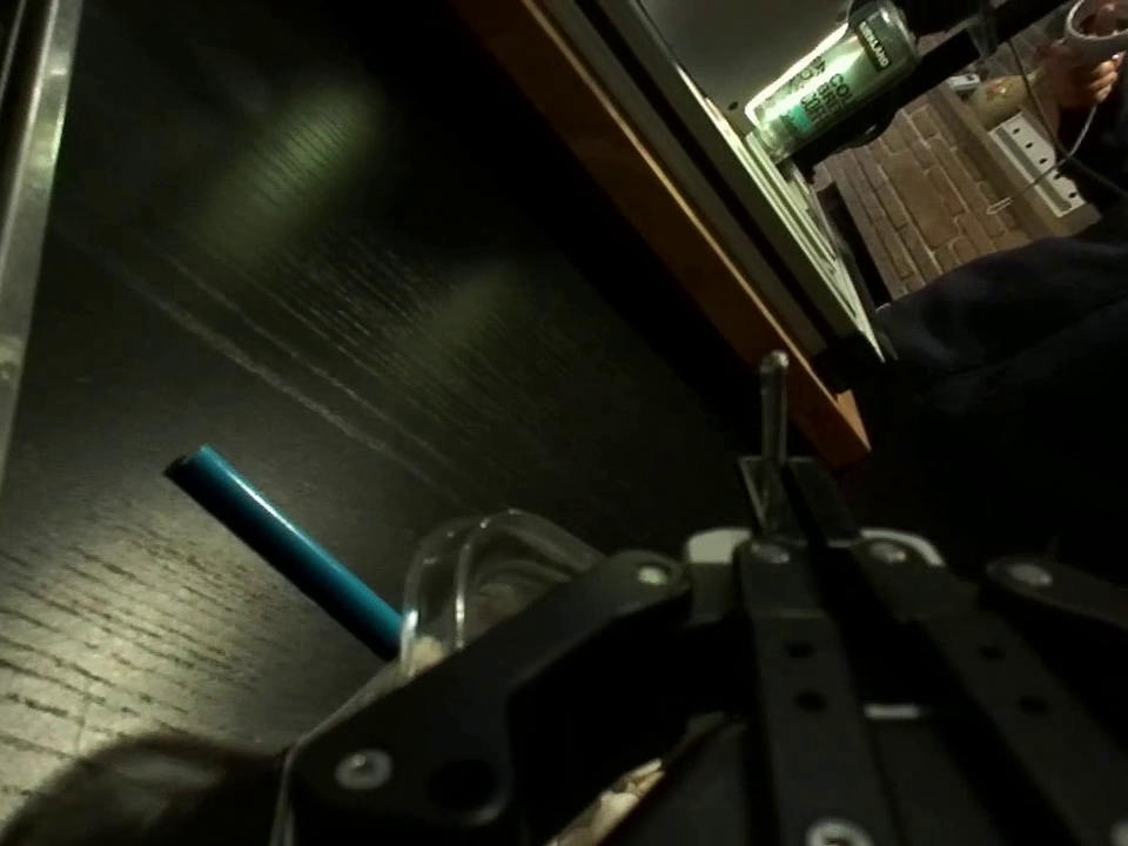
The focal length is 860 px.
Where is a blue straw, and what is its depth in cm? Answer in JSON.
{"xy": [201, 471], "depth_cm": 19.7}
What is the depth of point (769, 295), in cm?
54.4
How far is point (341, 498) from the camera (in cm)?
23.2
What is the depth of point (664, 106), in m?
0.475
